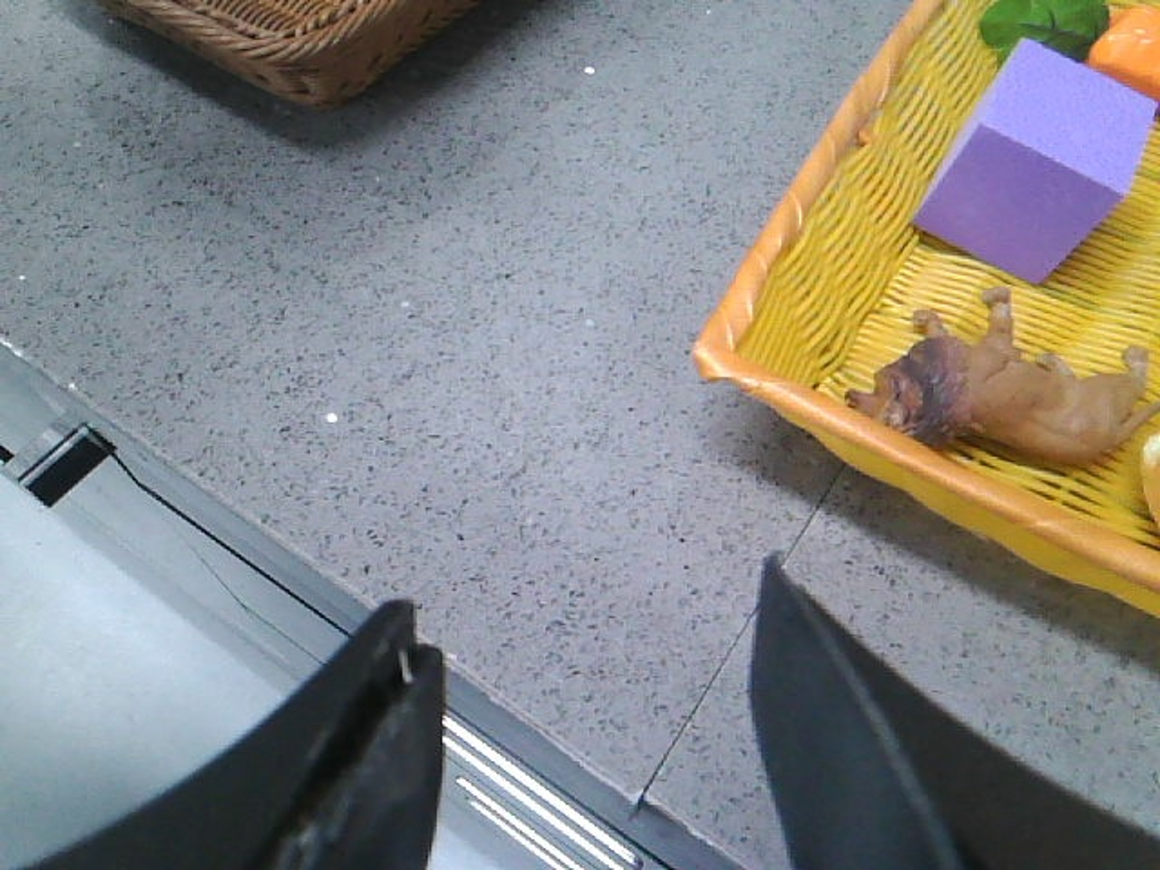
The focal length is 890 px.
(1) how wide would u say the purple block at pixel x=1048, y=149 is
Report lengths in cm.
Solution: 6.1 cm
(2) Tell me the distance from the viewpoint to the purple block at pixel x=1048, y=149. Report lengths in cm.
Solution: 33.5 cm
